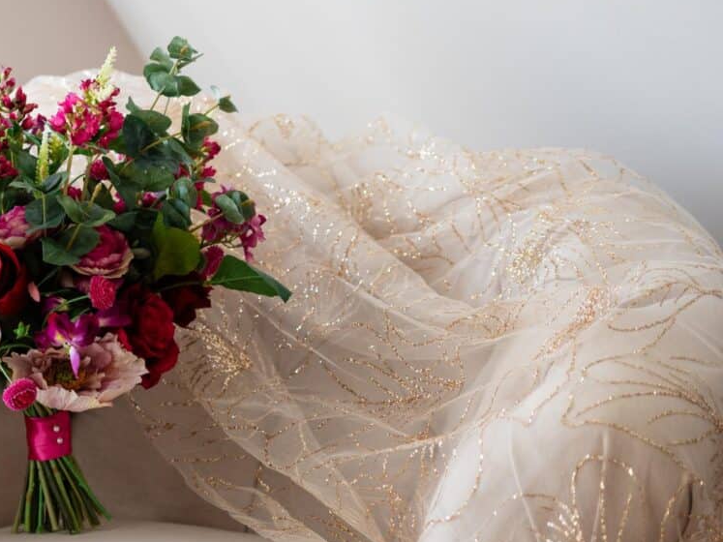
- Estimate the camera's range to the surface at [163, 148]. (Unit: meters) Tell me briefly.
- Roughly 1.41 meters.
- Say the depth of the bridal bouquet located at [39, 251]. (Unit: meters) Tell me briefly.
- The camera is 1.40 meters from the bridal bouquet located at [39, 251].
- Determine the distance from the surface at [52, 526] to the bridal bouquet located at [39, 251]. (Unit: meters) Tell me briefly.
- approx 0.24 meters
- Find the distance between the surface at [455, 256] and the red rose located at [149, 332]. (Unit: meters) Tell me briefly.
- Approximately 0.31 meters.
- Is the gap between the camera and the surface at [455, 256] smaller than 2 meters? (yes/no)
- yes
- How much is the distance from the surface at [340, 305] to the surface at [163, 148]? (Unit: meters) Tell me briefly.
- Best guess: 0.21 meters.
